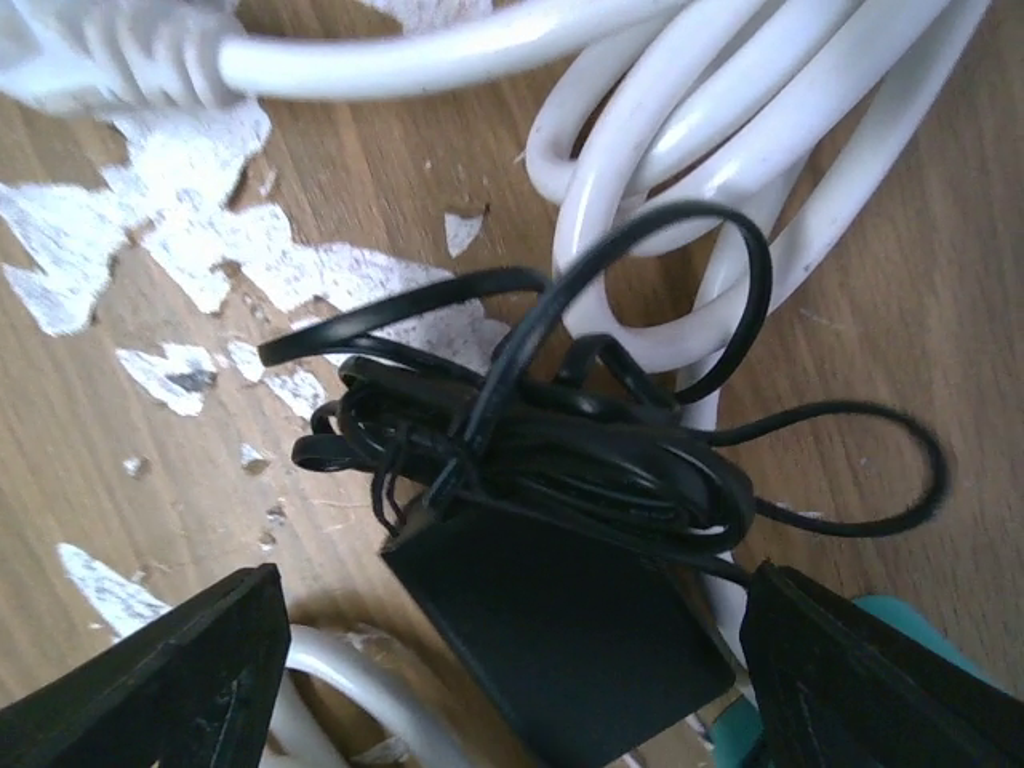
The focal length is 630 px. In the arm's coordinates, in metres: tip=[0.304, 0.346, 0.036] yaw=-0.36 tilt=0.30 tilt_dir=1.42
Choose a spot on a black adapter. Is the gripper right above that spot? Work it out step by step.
Black adapter: at (581, 639)
Where the gripper would land: (518, 596)
Gap right in the image ≈ 0.010 m
Gap up in the image ≈ -0.007 m
Image right, in the arm's axes = (cos(yaw), sin(yaw)) = (cos(-0.36), sin(-0.36)) = (0.936, -0.352)
Image up, in the arm's axes = (-sin(yaw), cos(yaw)) = (0.352, 0.936)
Move = gap right × image right + gap up × image up = 0.010 × (0.936, -0.352) + (-0.007) × (0.352, 0.936) = (0.007, -0.010) m
New position = tip + move = (0.304, 0.346) + (0.007, -0.010) = (0.311, 0.336) m
Length of the move = √(0.007² + (-0.010)²) = 0.012 m
Lined up (within 0.02 m)? 0.012 < 0.02, so yes
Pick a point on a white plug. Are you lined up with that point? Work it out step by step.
White plug: at (76, 56)
Where the gripper would land: (518, 596)
Gap right in the image ≈ -0.063 m
Gap up in the image ≈ 0.080 m
Image right, in the arm's axes = (cos(yaw), sin(yaw)) = (cos(-0.36), sin(-0.36)) = (0.936, -0.352)
Image up, in the arm's axes = (-sin(yaw), cos(yaw)) = (0.352, 0.936)
Move = gap right × image right + gap up × image up = -0.063 × (0.936, -0.352) + 0.080 × (0.352, 0.936) = (-0.031, 0.097) m
New position = tip + move = (0.304, 0.346) + (-0.031, 0.097) = (0.273, 0.443) m
Length of the move = √((-0.031)² + 0.097²) = 0.102 m
Lined up (within 0.02 m)? 0.102 ≥ 0.02, so no
